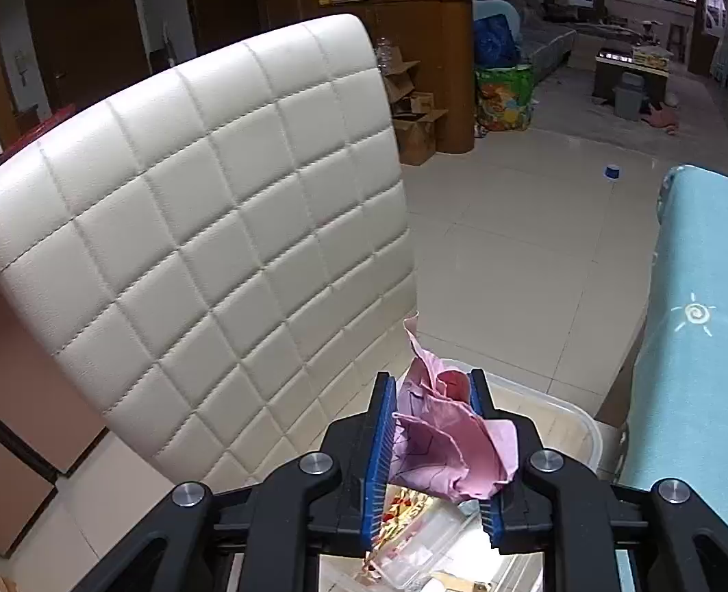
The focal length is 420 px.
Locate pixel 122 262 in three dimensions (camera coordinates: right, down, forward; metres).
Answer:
(-0.173, -0.021, 0.263)

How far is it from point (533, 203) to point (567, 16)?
14.100 ft

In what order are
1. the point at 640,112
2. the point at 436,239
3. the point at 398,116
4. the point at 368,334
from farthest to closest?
the point at 640,112
the point at 398,116
the point at 436,239
the point at 368,334

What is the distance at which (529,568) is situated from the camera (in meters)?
0.382

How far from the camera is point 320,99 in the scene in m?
0.350

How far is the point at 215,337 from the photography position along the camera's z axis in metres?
0.345

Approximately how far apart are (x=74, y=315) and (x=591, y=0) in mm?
6148

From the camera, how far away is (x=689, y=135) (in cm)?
217.1

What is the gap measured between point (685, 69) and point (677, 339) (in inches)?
230.39

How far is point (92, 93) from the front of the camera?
2780 mm

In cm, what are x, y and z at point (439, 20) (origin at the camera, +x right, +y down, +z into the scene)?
(32.2, -133.6, 170.8)

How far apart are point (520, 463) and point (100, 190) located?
0.289 m

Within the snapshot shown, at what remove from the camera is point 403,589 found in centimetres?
39.2

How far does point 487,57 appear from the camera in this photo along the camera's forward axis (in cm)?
219.5

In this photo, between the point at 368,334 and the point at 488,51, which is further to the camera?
the point at 488,51

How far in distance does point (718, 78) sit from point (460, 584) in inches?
229.87

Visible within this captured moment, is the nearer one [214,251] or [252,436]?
[214,251]

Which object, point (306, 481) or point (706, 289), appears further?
point (706, 289)

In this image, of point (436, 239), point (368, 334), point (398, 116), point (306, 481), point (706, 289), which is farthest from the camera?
point (398, 116)

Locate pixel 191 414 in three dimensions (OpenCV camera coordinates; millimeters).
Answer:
(-153, 103, 337)

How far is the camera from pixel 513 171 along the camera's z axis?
1961mm

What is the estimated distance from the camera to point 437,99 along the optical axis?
200.2cm

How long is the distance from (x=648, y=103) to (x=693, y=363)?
3117 millimetres
